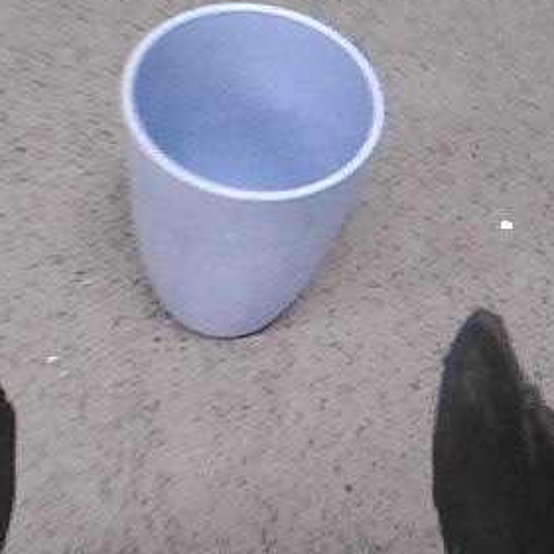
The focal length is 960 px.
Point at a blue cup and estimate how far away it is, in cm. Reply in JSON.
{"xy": [253, 105], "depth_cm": 33.6}
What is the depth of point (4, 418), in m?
0.106
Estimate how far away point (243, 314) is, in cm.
33.4
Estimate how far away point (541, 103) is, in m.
0.446
